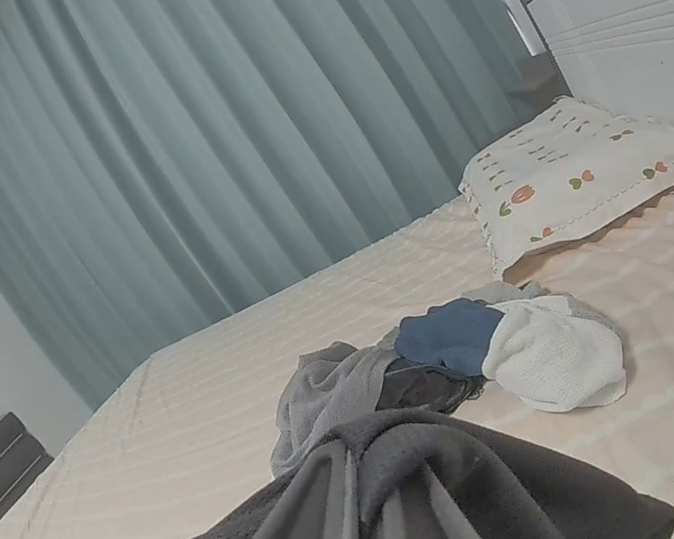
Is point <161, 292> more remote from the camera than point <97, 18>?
Yep.
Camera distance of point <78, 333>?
Around 2.4 m.
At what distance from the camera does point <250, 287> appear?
Around 1.9 m.
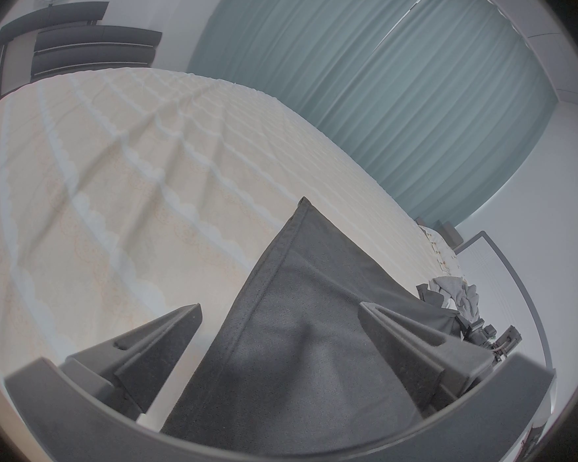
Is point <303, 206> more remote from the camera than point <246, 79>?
Nope.
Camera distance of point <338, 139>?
Around 1.3 m.
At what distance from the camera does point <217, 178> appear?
Around 0.2 m.
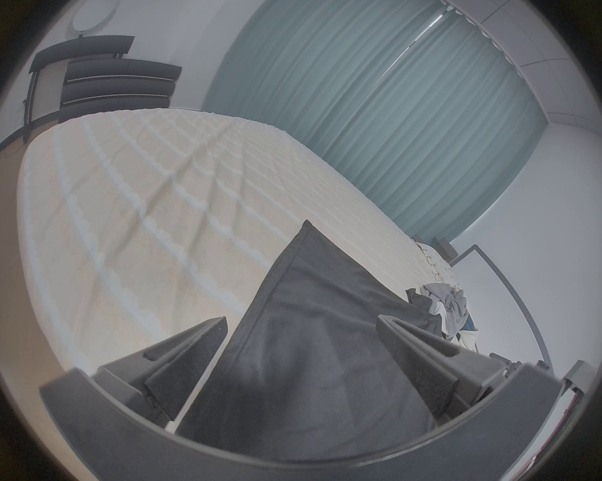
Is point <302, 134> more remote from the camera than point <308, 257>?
Yep.
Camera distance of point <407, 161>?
Around 1.2 m.
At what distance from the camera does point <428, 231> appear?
Around 1.5 m.
